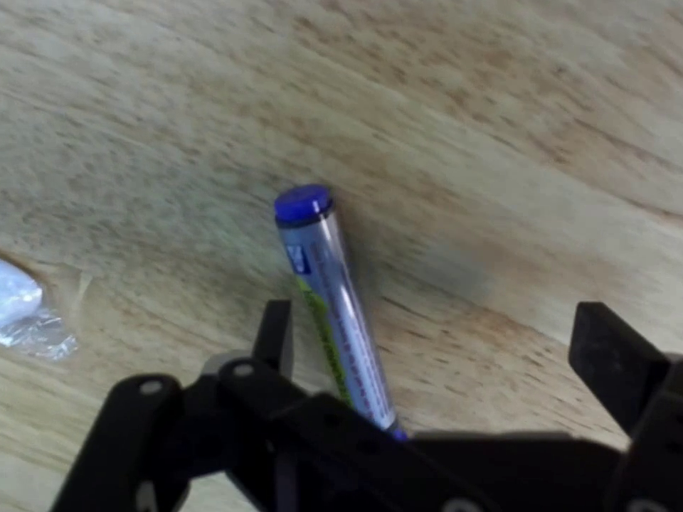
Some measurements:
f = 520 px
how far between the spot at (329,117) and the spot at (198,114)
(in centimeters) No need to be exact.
About 4 cm.
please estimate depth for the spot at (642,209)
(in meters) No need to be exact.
About 0.16 m.
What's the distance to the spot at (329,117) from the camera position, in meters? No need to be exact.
About 0.15 m.
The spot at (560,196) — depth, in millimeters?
About 158 mm.
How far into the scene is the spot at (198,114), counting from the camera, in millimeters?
About 158 mm.
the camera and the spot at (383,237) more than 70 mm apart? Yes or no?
Yes.
